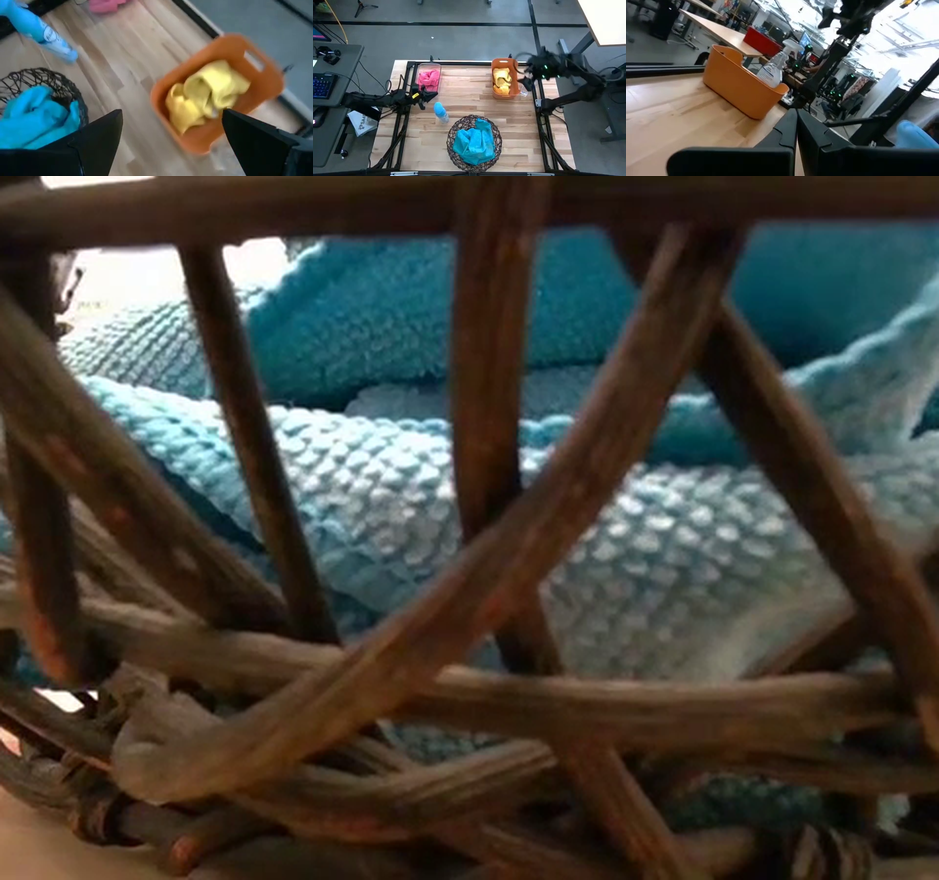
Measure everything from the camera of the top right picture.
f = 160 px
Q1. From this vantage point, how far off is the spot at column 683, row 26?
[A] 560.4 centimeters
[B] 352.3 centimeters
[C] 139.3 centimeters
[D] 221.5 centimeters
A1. B

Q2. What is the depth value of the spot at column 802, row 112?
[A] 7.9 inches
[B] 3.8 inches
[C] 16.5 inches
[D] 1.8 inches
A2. B

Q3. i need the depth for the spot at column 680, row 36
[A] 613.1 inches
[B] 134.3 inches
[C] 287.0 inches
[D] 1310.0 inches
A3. B

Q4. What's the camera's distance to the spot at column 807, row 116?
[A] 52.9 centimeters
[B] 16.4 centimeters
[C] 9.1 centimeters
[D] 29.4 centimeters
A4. C

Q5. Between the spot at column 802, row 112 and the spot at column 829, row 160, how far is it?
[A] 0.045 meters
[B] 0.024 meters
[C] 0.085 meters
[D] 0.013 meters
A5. A

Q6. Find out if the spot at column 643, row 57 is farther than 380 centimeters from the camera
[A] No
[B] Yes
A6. A

